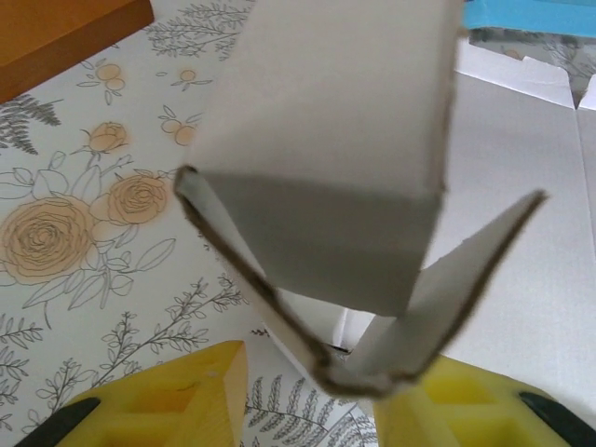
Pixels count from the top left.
depth from camera for the surface at (320, 316)
(Unit: cm) Just the number. 16.1
depth from camera for the surface at (245, 421)
(Unit: cm) Just the number. 14.2
camera to the surface at (271, 346) distance pls
(Unit: cm) Just the number. 15.4
depth of the surface at (531, 329)
(Unit: cm) Just the number. 17.4
What's the camera depth reading for the surface at (166, 83), in cm? Just the number. 20.4
